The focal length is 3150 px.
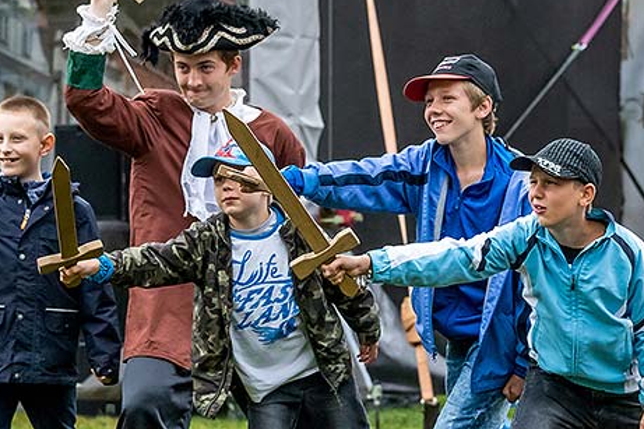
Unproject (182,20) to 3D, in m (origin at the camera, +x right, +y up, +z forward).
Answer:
(-0.44, 0.61, 9.96)

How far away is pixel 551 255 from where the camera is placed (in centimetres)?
916

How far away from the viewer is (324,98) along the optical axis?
20.4 m

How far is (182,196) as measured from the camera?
406 inches

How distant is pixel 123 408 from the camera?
9911 mm

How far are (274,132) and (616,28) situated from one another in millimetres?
13666

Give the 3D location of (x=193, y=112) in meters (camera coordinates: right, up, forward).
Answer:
(-0.42, 0.33, 10.34)

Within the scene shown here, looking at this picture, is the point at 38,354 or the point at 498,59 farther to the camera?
the point at 498,59

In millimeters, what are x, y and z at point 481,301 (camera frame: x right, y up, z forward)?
(497, -270, 9823)

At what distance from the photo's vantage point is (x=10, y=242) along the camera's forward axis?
10.9 m

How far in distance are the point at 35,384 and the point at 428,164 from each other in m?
1.73

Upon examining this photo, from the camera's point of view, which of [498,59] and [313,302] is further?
[498,59]

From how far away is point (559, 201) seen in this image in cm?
900

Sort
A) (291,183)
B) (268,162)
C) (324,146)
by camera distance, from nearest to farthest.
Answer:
(268,162)
(291,183)
(324,146)

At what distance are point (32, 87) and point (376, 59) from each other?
5665mm

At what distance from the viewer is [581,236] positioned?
9.17 meters

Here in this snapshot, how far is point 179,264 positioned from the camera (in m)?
9.65

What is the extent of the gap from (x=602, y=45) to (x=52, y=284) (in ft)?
43.7

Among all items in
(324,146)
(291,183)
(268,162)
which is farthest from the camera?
(324,146)

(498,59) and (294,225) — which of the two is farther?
(498,59)

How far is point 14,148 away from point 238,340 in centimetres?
141

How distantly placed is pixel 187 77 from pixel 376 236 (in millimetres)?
11717

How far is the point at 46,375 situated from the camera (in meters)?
10.7
